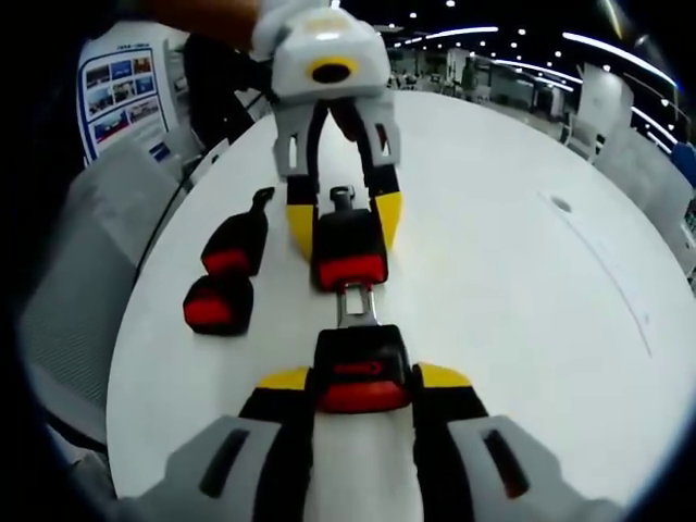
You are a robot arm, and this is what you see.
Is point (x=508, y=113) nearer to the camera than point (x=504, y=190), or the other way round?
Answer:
Point (x=504, y=190)
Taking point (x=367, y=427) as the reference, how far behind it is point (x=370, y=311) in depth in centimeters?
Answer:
4.2 cm
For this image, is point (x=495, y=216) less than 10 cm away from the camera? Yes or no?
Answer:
No
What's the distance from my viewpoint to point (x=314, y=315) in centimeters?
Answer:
15.5 cm
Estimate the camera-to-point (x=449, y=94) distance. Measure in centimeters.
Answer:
383.4 cm
